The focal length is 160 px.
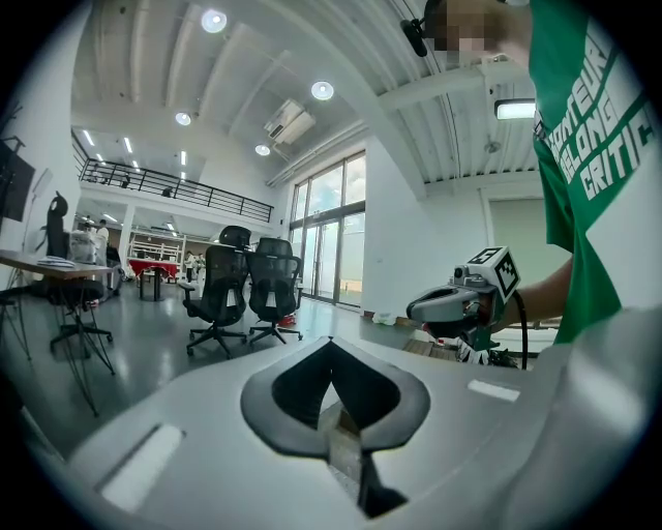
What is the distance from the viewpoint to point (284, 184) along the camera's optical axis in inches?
241.60

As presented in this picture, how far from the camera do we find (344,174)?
14.127 feet

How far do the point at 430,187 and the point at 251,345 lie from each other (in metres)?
3.62

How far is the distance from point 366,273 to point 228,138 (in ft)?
23.32

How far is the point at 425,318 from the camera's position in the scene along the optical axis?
19.4 cm

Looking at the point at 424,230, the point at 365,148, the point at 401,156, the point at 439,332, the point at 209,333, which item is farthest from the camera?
the point at 365,148

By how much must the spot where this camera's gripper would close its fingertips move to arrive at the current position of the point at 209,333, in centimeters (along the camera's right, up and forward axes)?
(-118.9, -65.0, 111.7)

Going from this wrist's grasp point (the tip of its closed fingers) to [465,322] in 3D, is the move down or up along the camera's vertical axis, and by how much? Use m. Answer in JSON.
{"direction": "down", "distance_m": 0.039}

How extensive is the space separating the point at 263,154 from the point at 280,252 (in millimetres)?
5279

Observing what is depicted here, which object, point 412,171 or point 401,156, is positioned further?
point 412,171

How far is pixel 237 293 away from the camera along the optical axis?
1.32 m

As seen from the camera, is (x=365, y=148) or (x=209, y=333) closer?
(x=209, y=333)

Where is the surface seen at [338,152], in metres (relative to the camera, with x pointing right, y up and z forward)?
(0.254, 3.238, 4.067)

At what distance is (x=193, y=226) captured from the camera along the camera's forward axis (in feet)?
16.07

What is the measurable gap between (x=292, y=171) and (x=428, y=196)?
4.92m

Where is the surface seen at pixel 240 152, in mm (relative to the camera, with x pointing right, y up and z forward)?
(-3611, 4417, 5030)

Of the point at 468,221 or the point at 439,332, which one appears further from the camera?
the point at 468,221

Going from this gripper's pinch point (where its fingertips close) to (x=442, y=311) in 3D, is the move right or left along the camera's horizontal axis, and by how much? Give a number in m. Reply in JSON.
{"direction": "right", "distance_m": 0.145}

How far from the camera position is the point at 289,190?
5.86 metres

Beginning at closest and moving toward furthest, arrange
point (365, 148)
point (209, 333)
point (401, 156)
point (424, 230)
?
point (209, 333) → point (401, 156) → point (424, 230) → point (365, 148)

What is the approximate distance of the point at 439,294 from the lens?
8.83 inches

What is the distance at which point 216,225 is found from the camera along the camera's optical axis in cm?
501.0

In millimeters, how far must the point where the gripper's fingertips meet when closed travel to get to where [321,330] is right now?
2301

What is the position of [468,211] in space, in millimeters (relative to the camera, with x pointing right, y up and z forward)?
(2288, 838, 2031)

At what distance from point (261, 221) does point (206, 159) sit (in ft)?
10.57

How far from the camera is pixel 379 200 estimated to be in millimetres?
3211

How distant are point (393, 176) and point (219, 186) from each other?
582.3 cm
